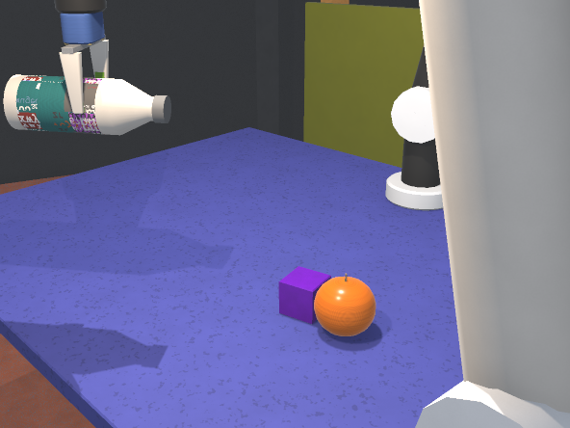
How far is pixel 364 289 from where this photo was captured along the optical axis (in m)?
0.767

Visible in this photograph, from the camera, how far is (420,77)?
109.6cm

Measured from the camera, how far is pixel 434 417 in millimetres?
350

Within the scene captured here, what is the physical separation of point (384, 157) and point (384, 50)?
27.4 cm

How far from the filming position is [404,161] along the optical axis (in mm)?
1168

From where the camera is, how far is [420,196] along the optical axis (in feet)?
3.743

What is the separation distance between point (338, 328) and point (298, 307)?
72 millimetres

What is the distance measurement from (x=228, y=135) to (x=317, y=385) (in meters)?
0.999

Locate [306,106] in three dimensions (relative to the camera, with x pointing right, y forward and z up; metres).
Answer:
(0.061, 1.821, 0.308)

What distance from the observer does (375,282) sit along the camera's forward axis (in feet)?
2.989

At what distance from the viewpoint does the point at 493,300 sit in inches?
12.60

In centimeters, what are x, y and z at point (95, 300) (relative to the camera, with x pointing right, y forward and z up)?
(-26.1, 86.0, -11.9)

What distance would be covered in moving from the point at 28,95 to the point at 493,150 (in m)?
0.535

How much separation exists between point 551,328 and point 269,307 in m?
0.559

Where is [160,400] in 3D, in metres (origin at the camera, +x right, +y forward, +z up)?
(-0.134, 0.672, -0.200)

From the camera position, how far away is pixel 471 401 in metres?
0.327

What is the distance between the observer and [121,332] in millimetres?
790
